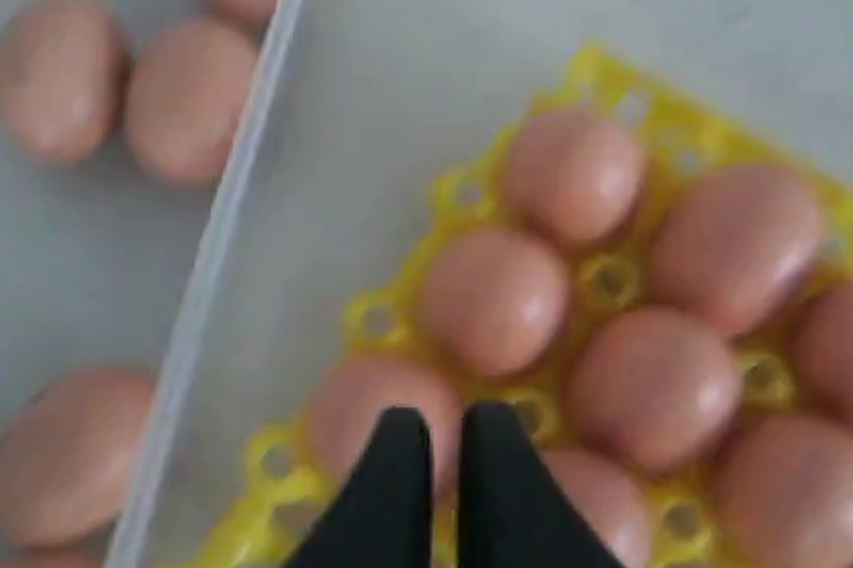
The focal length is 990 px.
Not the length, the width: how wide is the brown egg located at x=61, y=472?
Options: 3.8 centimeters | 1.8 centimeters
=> 3.8 centimeters
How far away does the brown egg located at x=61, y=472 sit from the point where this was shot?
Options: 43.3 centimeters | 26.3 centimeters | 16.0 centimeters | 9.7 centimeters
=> 26.3 centimeters
